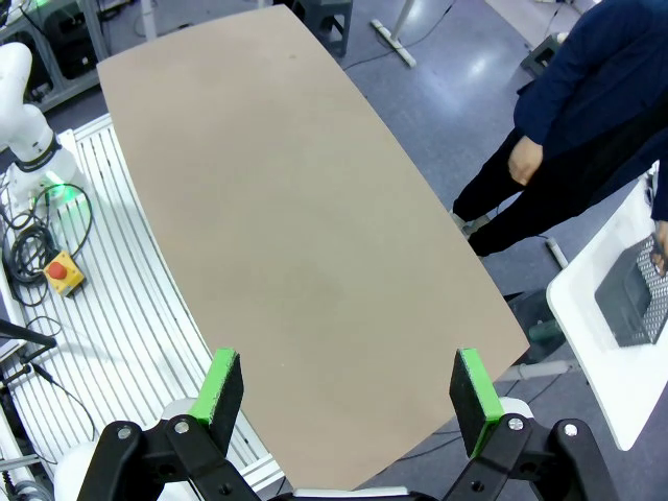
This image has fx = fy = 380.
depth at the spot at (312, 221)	77.4 cm
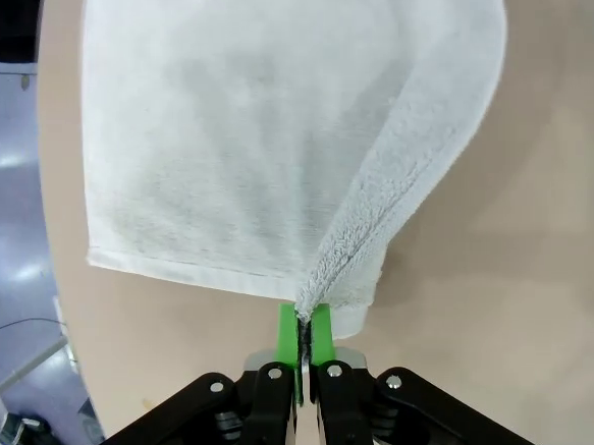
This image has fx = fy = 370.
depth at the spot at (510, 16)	17.7 cm
